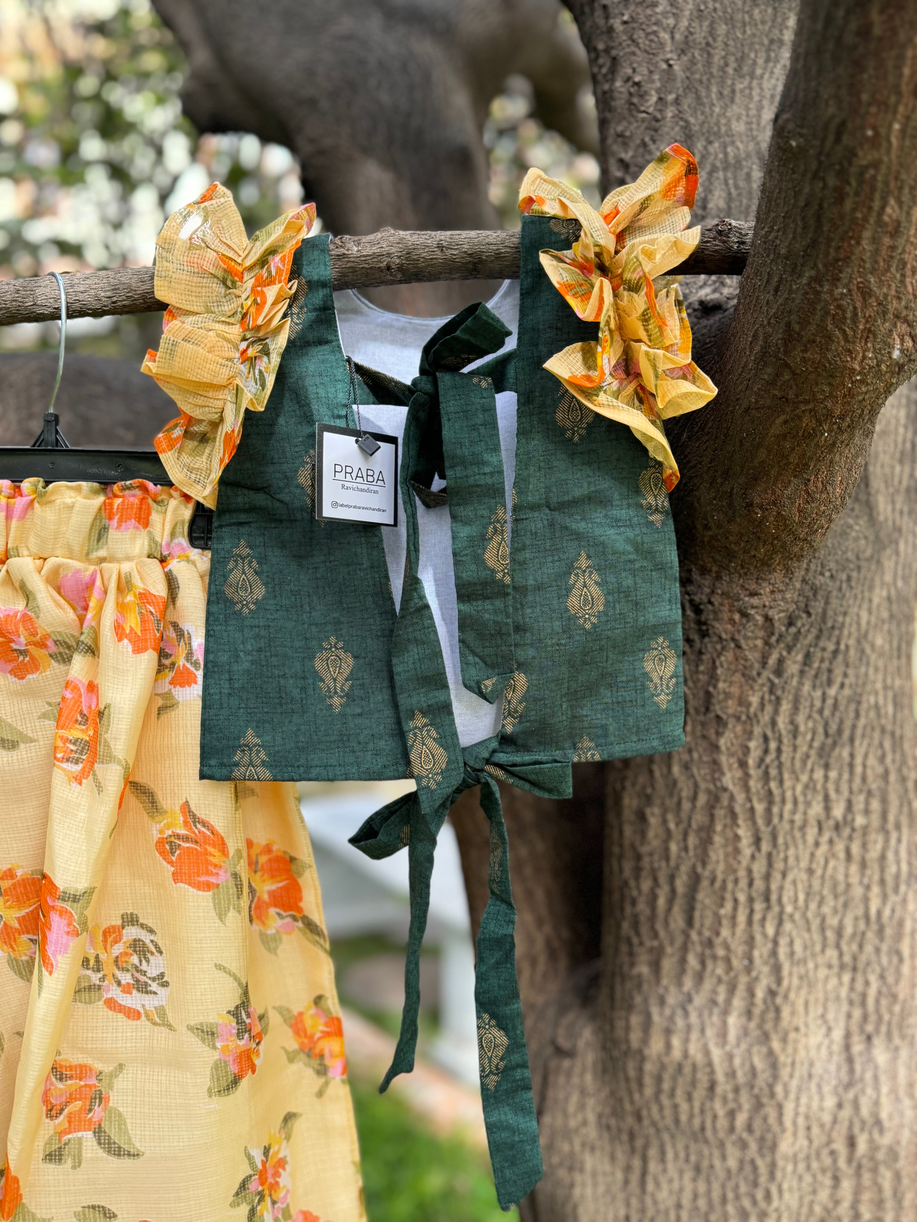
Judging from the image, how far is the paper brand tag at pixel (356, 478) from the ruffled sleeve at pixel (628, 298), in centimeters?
approx 19.9 cm
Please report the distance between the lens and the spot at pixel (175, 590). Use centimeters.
I'd estimate 85.6 cm.
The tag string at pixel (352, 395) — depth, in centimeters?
I'd say 84.3 cm.
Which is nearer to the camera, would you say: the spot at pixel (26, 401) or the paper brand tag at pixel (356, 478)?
The paper brand tag at pixel (356, 478).
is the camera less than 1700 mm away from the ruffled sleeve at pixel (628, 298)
yes
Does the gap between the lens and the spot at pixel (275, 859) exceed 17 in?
yes
